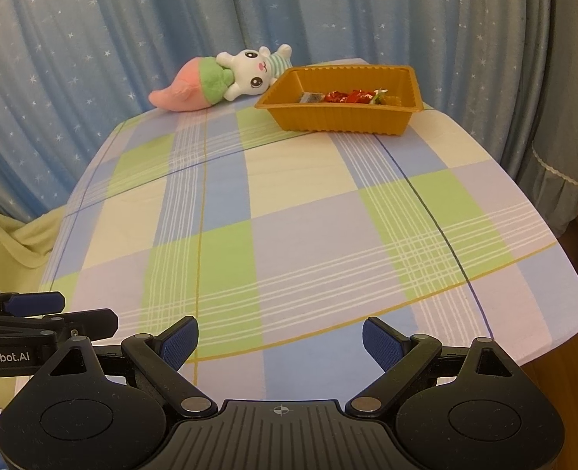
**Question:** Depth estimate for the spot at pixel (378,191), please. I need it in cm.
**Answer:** 37.2 cm.

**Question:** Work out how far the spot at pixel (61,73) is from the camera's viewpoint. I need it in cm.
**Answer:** 63.0 cm.

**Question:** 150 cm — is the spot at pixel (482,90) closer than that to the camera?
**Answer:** Yep.

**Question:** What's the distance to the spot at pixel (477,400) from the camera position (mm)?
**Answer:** 50 mm.

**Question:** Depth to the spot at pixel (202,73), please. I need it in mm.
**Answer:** 578 mm.

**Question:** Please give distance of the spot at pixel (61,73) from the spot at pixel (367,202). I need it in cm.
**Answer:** 102.6 cm.

